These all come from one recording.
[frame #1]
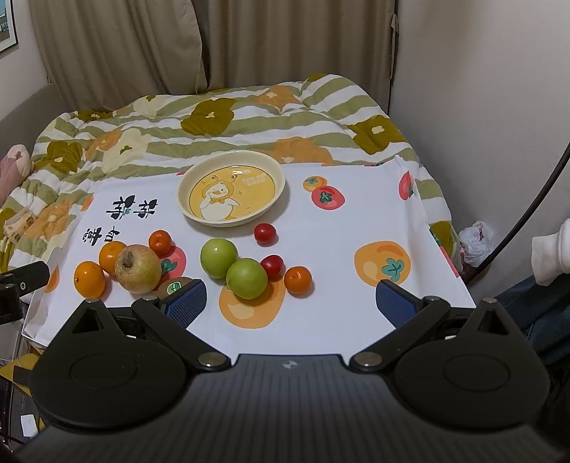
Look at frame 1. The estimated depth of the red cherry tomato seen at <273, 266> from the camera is 353 millimetres.
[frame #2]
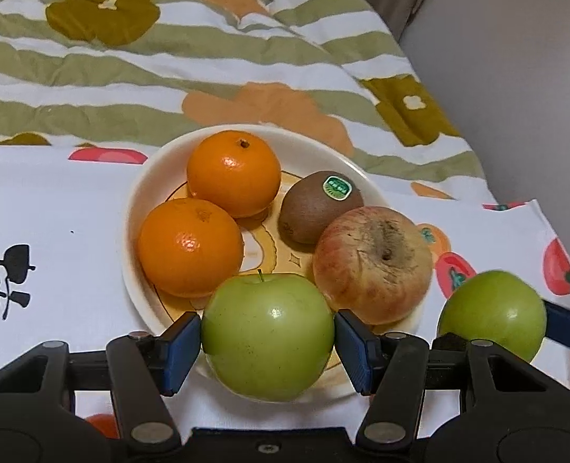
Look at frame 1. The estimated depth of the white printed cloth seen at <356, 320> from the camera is 316 millimetres.
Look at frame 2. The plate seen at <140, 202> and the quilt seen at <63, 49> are 581 millimetres apart.
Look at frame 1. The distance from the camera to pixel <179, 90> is 1236 millimetres.
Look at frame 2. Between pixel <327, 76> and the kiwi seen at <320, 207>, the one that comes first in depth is the kiwi seen at <320, 207>.
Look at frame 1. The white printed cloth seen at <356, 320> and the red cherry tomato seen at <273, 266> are 133 millimetres apart.
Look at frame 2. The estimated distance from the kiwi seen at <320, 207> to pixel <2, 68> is 622 millimetres.
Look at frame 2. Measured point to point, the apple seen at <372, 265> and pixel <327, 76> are 599 millimetres apart.
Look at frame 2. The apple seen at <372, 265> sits 206 millimetres from the camera.
